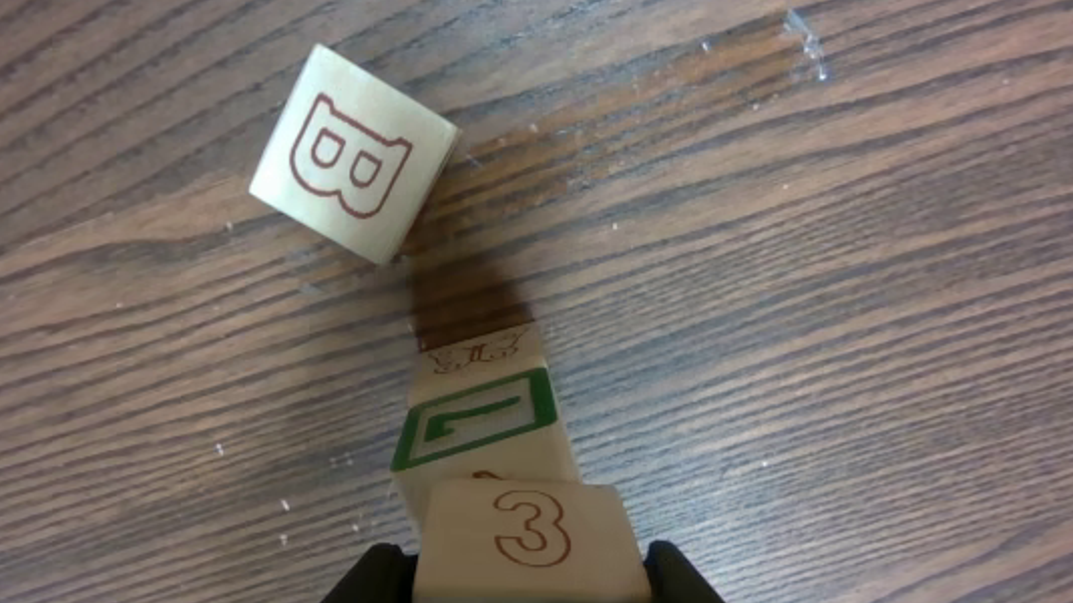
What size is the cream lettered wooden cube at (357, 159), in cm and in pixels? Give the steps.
Real span ≈ 2.9 cm
Opposite edges: (280, 116), (424, 196)
Span in pixels = √((424 − 280)² + (196 − 116)²) = 165 px
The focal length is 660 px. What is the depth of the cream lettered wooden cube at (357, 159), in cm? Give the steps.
Distance from the camera = focal length × real span ÷ span in pixels = 660 × 2.9 ÷ 165 = 11.6 cm
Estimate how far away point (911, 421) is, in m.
0.173
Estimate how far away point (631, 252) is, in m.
0.158
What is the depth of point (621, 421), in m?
0.171
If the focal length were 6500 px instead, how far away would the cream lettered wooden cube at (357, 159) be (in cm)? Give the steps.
Distance from the camera = focal length × real span ÷ span in pixels = 6500 × 2.9 ÷ 165 = 114.2 cm
